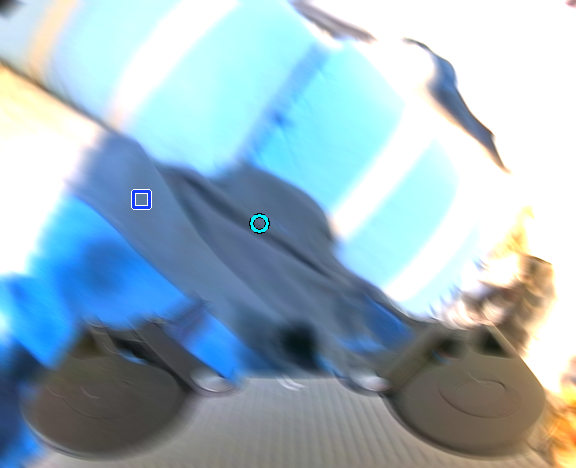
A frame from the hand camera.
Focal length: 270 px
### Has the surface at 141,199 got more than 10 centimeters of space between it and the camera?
yep

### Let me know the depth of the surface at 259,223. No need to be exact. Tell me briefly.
The camera depth at the surface at 259,223 is 34 centimeters.

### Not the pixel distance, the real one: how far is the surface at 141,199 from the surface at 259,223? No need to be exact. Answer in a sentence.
The actual distance between the surface at 141,199 and the surface at 259,223 is close to 16 centimeters.

